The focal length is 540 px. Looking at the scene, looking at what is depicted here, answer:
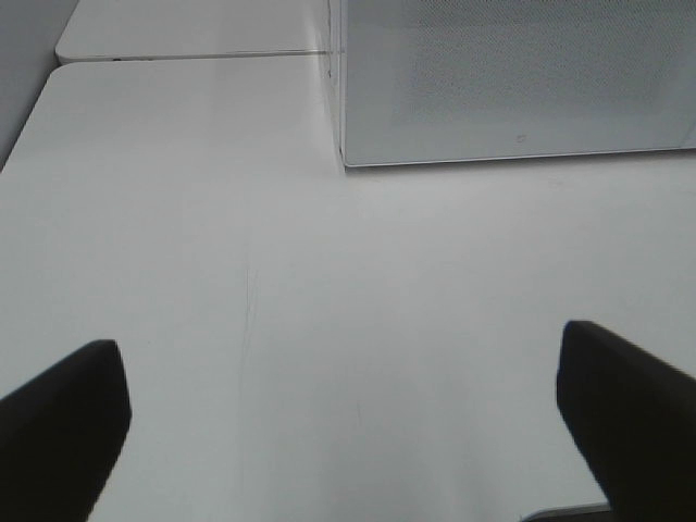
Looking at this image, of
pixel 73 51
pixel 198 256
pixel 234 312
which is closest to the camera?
pixel 234 312

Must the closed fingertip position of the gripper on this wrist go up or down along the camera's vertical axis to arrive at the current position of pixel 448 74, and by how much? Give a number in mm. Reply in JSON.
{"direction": "up", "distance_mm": 173}

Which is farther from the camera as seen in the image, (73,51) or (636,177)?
(73,51)

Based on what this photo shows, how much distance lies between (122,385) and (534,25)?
0.432 meters

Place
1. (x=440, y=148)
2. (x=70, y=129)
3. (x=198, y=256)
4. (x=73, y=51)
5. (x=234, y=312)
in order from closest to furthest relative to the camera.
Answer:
(x=234, y=312) < (x=198, y=256) < (x=440, y=148) < (x=70, y=129) < (x=73, y=51)

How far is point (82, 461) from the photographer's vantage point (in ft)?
0.334

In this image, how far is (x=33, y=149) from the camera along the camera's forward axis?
58.2 centimetres

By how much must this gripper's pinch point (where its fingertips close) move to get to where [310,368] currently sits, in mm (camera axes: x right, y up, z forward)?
(-27, -67, 286)

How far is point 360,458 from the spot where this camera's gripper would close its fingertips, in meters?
0.268

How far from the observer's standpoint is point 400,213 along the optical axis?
1.694 ft

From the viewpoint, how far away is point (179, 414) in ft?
1.253

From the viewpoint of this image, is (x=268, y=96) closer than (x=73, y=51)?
Yes

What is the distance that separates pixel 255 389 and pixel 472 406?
158mm

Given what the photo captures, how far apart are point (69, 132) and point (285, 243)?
301 mm

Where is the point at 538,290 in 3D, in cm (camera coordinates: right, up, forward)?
(16.2, -4.5, 45.3)

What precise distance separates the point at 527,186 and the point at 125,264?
1.275ft

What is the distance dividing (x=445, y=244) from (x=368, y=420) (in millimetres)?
181

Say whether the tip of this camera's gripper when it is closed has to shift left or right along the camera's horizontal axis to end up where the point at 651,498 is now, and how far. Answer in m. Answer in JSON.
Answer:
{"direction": "right", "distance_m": 0.052}

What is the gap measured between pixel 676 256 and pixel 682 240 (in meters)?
0.021

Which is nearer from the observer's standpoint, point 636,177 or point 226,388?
point 226,388

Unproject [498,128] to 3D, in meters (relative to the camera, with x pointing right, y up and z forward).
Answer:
(0.147, 0.105, 0.519)

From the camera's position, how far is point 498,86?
48.2 centimetres

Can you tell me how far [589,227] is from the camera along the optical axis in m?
0.501

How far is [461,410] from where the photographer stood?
0.385 meters

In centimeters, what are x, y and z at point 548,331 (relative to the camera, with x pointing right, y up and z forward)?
(16.1, -7.4, 42.8)

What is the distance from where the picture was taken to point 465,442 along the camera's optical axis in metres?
0.369

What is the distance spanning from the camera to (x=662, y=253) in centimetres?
47.9
